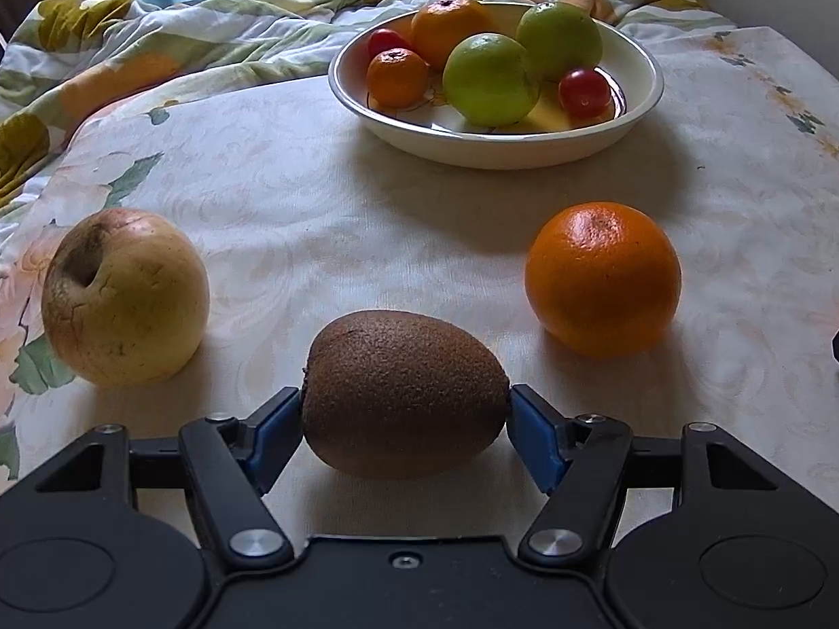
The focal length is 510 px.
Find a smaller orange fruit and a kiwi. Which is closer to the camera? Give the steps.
Smaller orange fruit: pixel (397, 78), depth ≈ 27.1 cm
Kiwi: pixel (404, 394), depth ≈ 12.1 cm
Comparison: 12.1 < 27.1
Closer: kiwi
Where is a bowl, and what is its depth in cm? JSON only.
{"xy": [426, 136], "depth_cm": 21.8}
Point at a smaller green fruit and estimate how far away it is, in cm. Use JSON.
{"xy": [491, 87], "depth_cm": 23.5}
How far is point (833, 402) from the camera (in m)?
0.142
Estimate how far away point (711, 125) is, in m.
0.264
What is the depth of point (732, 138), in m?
0.254
